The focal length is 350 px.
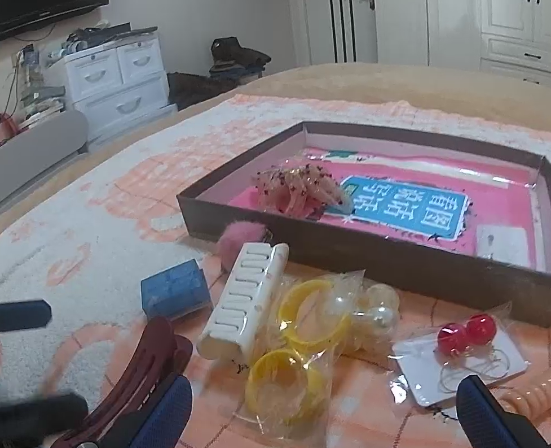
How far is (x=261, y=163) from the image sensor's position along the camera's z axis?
38.7 cm

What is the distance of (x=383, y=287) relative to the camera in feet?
0.580

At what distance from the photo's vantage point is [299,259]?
24.4cm

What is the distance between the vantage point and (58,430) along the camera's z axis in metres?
0.096

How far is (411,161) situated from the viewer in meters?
0.375

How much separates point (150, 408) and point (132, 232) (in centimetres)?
27.1

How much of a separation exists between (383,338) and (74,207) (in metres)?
0.447

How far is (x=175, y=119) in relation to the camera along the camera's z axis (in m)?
0.843

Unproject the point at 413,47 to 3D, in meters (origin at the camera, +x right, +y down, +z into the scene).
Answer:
(0.982, -1.399, 2.267)

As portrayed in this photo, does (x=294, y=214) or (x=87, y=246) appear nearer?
(x=294, y=214)

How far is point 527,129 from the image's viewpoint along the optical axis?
0.490 metres

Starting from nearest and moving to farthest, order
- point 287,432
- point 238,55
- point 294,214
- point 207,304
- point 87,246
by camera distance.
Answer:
point 287,432 < point 207,304 < point 294,214 < point 87,246 < point 238,55

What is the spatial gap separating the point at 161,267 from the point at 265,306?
5.17 inches

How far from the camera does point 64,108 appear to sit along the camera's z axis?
128.9 cm

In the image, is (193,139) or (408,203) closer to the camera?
(408,203)

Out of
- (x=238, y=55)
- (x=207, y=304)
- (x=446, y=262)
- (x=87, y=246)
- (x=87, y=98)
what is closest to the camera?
(x=446, y=262)

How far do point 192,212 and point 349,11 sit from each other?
3.291 m

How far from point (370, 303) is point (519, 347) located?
92 mm

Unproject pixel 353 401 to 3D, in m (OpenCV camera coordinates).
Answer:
(0.035, 0.082, 0.142)

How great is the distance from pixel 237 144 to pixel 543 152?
450mm

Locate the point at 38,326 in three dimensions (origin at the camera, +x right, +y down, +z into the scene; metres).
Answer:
(-0.156, 0.056, 0.178)

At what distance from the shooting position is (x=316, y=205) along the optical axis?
0.296 metres

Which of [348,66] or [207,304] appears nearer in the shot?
[207,304]
